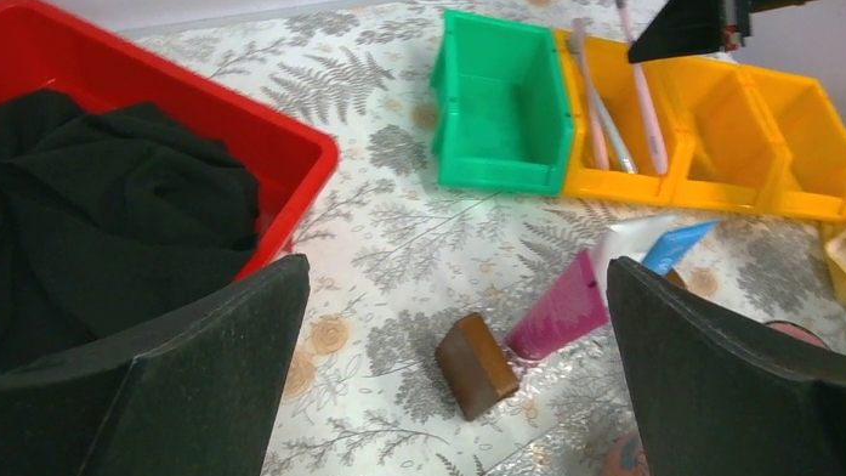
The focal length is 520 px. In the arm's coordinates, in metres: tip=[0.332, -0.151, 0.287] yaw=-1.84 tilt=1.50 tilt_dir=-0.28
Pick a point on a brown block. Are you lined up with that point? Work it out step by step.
Brown block: pixel (480, 375)
Where the gripper would land if lowered vertically: (366, 447)
Error right in the picture ≈ 0.065 m
Error up in the picture ≈ 0.037 m
Picture right, in the arm's axes = (cos(yaw), sin(yaw)) = (cos(-1.84), sin(-1.84)) = (-0.266, -0.964)
Picture up, in the arm's axes = (-sin(yaw), cos(yaw)) = (0.964, -0.266)
Move = error right * picture right + error up * picture up = 0.065 * (-0.266, -0.964) + 0.037 * (0.964, -0.266) = (0.018, -0.073) m
New position = tip + move = (0.332, -0.151) + (0.018, -0.073) = (0.350, -0.224) m
Distance to move = sqrt(0.018^2 + (-0.073)^2) = 0.075 m
Lined up (within 0.02 m)? 0.075 >= 0.02, so no
